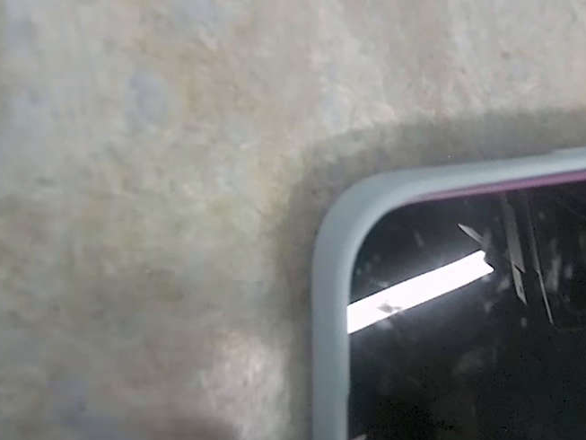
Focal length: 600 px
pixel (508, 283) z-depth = 10.2 cm
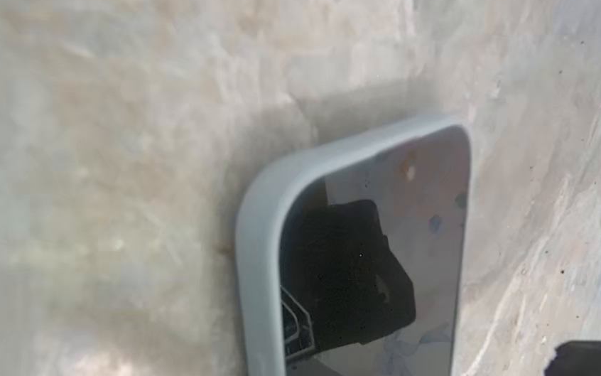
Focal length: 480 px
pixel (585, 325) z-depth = 33.5 cm
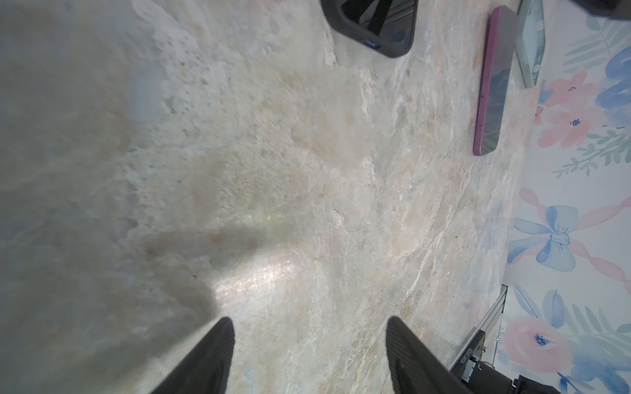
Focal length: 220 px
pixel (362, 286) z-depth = 17.2 cm
